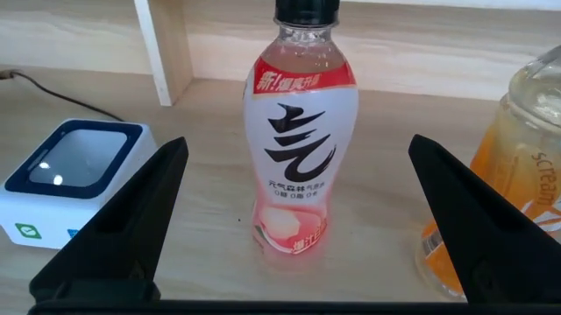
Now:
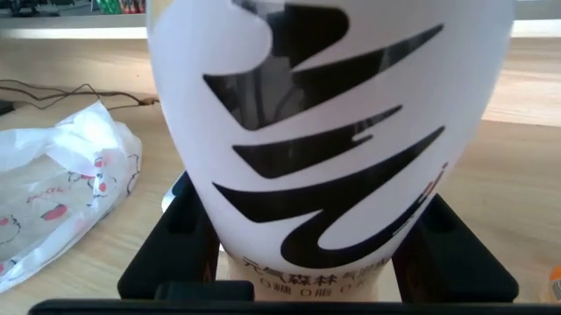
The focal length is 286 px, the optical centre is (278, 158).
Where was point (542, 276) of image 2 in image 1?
[418, 236]
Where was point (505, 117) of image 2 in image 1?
[397, 88]
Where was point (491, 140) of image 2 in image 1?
[385, 110]
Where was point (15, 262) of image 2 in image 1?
out of view
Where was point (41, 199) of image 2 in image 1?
out of view
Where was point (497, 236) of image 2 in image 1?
[384, 203]
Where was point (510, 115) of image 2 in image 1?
[402, 85]
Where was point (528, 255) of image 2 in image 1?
[408, 217]
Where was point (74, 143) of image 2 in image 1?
out of view
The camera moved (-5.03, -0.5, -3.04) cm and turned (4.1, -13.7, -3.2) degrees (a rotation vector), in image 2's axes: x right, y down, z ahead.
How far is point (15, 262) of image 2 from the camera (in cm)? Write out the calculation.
In image 1: out of view, so can't triangulate
Depth by eye ≈ 29.6 cm
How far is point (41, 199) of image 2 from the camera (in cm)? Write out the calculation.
In image 1: out of view, so can't triangulate
Depth by eye ≈ 40.2 cm
